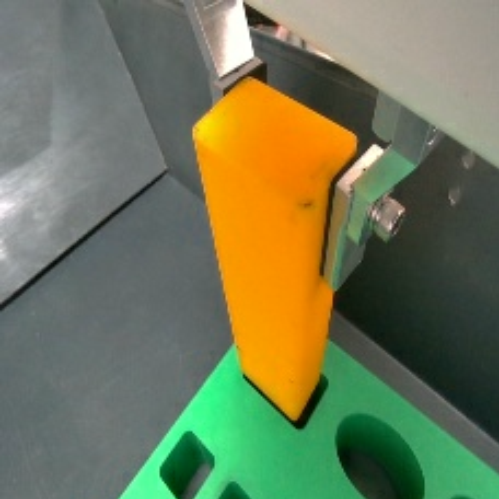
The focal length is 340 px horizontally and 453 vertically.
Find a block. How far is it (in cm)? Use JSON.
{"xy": [268, 163], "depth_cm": 11.5}
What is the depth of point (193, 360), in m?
0.304
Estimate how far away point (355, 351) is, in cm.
29.9
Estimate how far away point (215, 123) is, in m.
0.125
